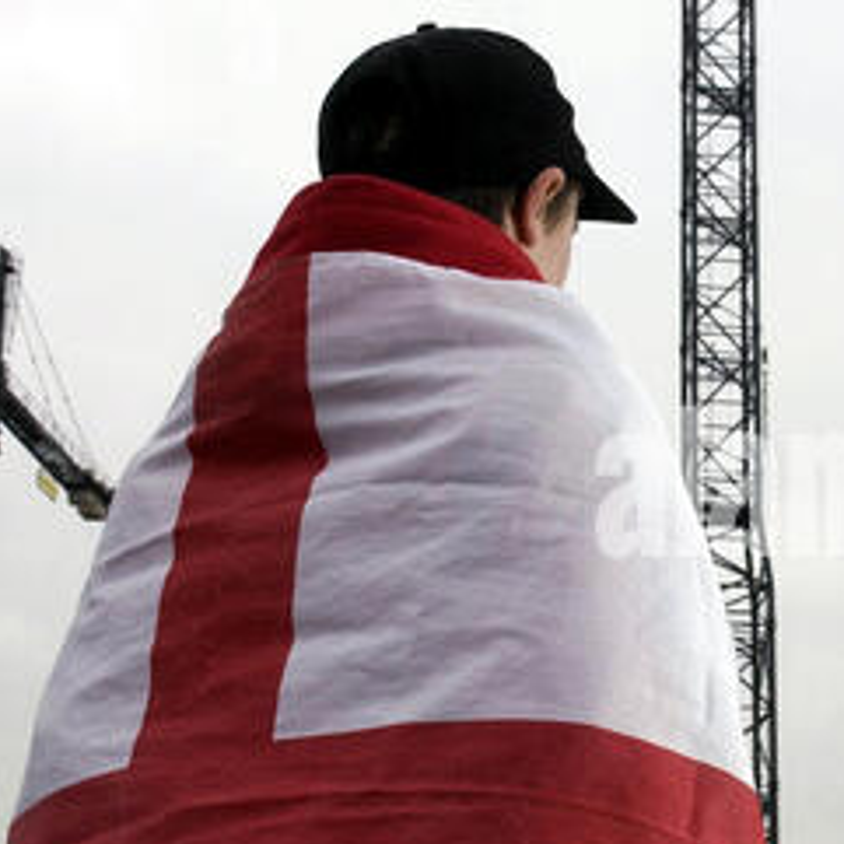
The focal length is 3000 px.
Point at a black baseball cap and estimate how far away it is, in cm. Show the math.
Position in the image: (457, 117)
Edges: (330, 92), (635, 215)
Apparent size = sqrt((635 - 330)^2 + (215 - 92)^2) = 329 px
True size ≈ 23.0 cm
Distance = focal length * true size / apparent size = 3000 * 23.0 / 329 = 209.7 cm
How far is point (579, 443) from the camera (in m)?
2.07
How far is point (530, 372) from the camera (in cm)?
207.8
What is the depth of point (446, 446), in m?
2.07
